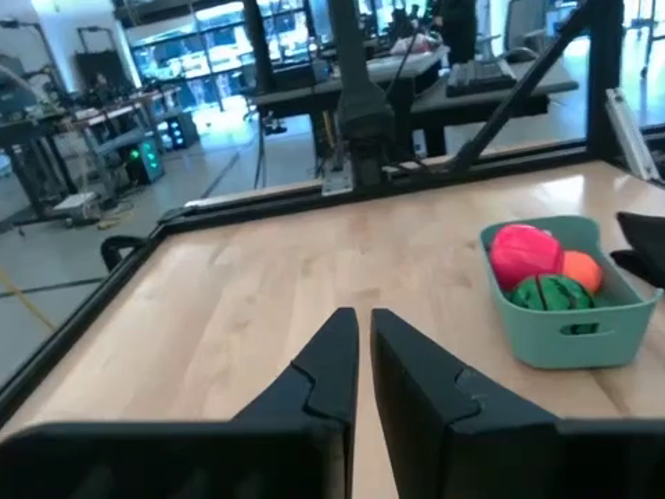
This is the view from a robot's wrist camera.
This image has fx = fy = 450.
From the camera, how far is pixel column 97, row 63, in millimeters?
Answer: approximately 4189 millimeters
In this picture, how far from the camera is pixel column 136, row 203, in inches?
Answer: approximately 150.3 inches
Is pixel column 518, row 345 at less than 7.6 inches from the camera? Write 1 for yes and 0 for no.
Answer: 0
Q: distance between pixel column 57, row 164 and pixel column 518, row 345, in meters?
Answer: approximately 4.513 meters
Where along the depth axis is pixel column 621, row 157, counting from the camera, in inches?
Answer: approximately 26.1 inches
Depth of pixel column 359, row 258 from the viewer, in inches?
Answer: approximately 21.9 inches
